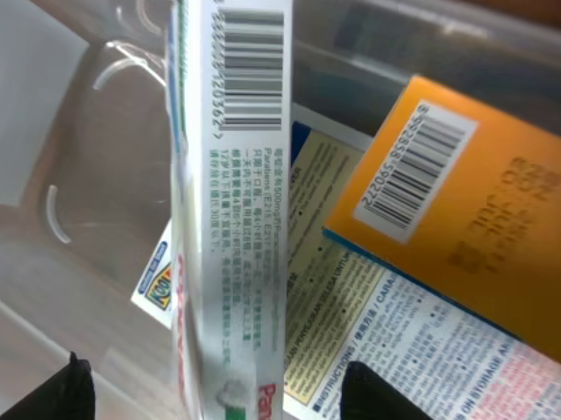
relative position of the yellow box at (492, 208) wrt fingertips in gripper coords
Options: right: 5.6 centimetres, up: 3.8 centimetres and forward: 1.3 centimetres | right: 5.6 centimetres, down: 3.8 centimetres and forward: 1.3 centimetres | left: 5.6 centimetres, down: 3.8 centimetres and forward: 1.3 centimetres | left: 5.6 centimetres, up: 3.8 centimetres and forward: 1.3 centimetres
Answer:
right: 5.6 centimetres, up: 3.8 centimetres and forward: 1.3 centimetres
